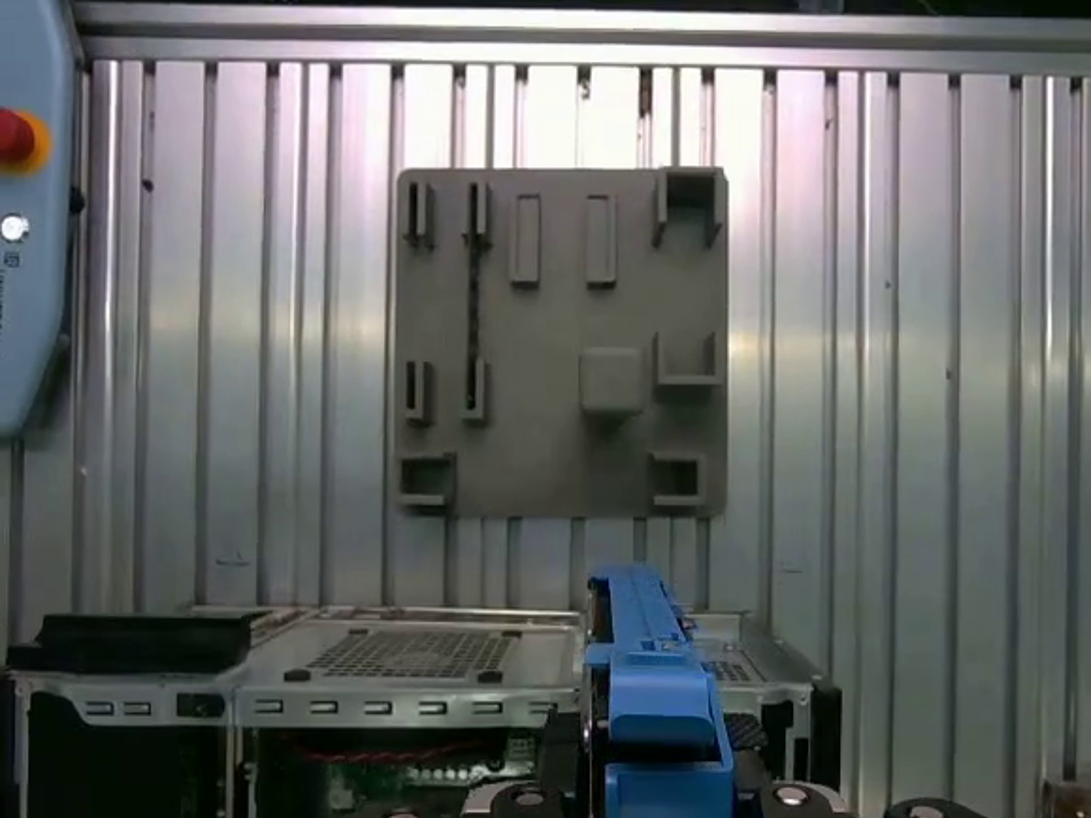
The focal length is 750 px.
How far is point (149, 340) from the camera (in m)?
0.476
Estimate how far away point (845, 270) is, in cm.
47.8
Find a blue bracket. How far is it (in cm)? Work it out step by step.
Position in the image: (667, 777)
Edge pixels: (610, 741), (725, 731)
Size in the image = sqrt((725 - 610)^2 + (741 - 731)^2) = 115 px
Actual size: about 2.0 cm
Depth = focal length * actual size / size in the image = 750 * 2.0 / 115 = 13.0 cm
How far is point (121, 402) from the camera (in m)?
0.474
